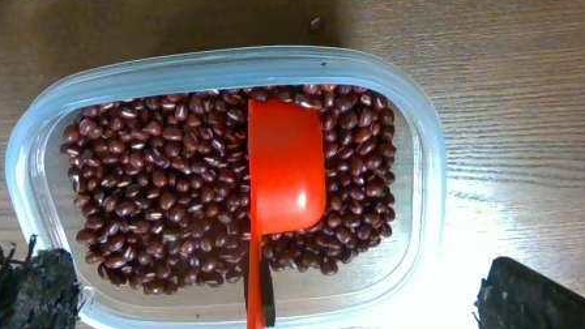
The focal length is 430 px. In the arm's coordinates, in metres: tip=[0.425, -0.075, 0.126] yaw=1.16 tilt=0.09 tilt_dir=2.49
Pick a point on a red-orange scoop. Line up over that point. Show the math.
Red-orange scoop: pixel (284, 123)
Where the gripper would land: (281, 153)
Offset right in the picture ≈ 0.001 m
Offset up in the picture ≈ 0.009 m
Picture right, in the arm's axes = (cos(yaw), sin(yaw)) = (cos(1.16), sin(1.16)) = (0.399, 0.917)
Picture up, in the arm's axes = (-sin(yaw), cos(yaw)) = (-0.917, 0.399)
Move = offset right · picture right + offset up · picture up = 0.001 · (0.399, 0.917) + 0.009 · (-0.917, 0.399) = (-0.008, 0.005) m
Target = tip + move = (0.425, -0.075) + (-0.008, 0.005) = (0.417, -0.070) m
Distance to move = √((-0.008)² + 0.005²) = 0.009 m
Lined up before the move (within 0.02 m)? 0.009 < 0.02, so yes
